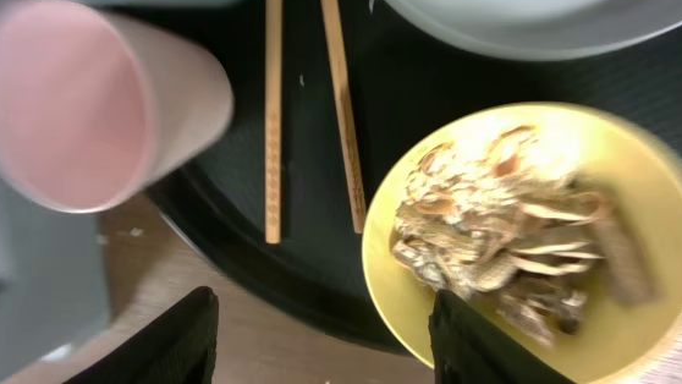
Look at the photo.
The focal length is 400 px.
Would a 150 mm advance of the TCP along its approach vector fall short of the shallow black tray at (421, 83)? No.
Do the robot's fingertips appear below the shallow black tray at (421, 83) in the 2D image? Yes.
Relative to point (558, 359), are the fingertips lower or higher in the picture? In the picture, the fingertips appear higher than point (558, 359).
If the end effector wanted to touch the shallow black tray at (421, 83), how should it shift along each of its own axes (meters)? It's 0.046 m to the right, 0.027 m up and 0.114 m forward in the gripper's frame.
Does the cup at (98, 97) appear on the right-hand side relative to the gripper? No.
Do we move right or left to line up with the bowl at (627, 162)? From what I can see, right.
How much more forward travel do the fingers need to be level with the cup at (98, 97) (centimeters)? 9.2 cm in the pointing direction.
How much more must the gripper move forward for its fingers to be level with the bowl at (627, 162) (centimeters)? That'd be 6.1 cm.
